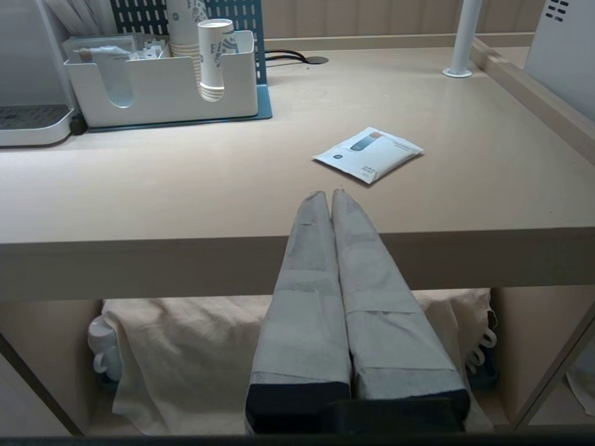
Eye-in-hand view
> How far back from the lens is the table seen at (x=146, y=186)?
[a] 514 mm [b] 329 mm
a
> Quick one: depth of the small packet seen at (x=369, y=153)?
[a] 1053 mm [b] 557 mm
b
> What depth does the camera see the point at (x=23, y=78) at?
[a] 636 mm [b] 416 mm
a
> What's farther from the viewpoint: the point at (x=566, y=231) or the point at (x=15, y=101)?
[a] the point at (x=566, y=231) [b] the point at (x=15, y=101)
b
> I need the actual distance from the point at (x=150, y=22) to the small packet seen at (x=369, y=153), not the on-screen one.
[a] 434 mm [b] 211 mm
a
> If you measured straight from the table seen at (x=146, y=186) to the point at (x=15, y=101) with a ruler, what would you get?
[a] 74 mm [b] 347 mm [c] 161 mm [d] 751 mm
b
> From this vantage point, how far off is the point at (x=575, y=288)?
[a] 288 mm [b] 565 mm
b
